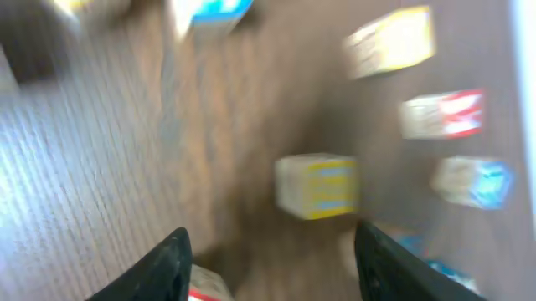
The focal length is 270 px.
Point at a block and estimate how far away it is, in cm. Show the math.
Location: (471, 181)
Opposite edges: (467, 204), (476, 158)
Span in the image = sqrt((476 - 467)^2 + (204 - 158)^2) = 47 px
Actual span: about 3.7 cm
Depth = focal length * actual span / span in the image = 270 * 3.7 / 47 = 21.3 cm
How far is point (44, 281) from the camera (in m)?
0.121
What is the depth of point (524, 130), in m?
0.264
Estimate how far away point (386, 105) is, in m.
0.193
